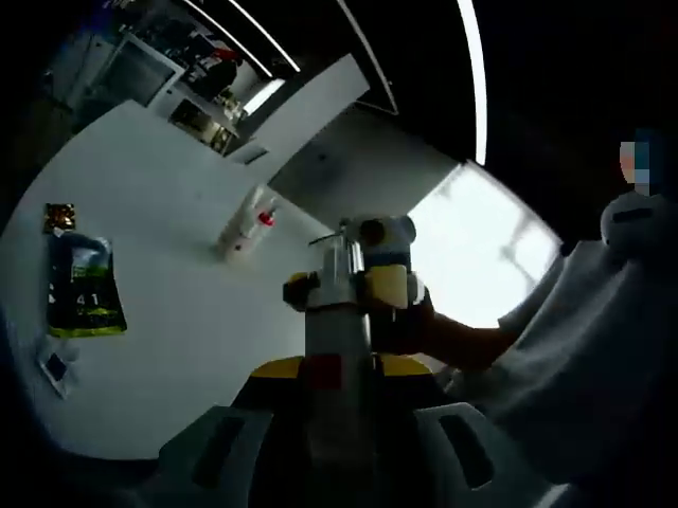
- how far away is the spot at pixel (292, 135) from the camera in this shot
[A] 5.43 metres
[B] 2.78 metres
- B
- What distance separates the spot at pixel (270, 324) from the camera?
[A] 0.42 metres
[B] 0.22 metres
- A
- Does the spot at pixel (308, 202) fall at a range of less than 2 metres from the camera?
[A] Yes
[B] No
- B
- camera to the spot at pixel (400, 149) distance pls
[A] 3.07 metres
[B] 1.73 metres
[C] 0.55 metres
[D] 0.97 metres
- A
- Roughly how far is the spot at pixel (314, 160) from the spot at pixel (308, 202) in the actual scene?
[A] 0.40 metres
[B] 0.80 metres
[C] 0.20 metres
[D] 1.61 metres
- B
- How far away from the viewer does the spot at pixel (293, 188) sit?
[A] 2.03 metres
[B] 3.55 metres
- B
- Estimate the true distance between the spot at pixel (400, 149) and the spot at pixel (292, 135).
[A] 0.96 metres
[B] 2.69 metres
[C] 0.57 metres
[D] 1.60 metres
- D
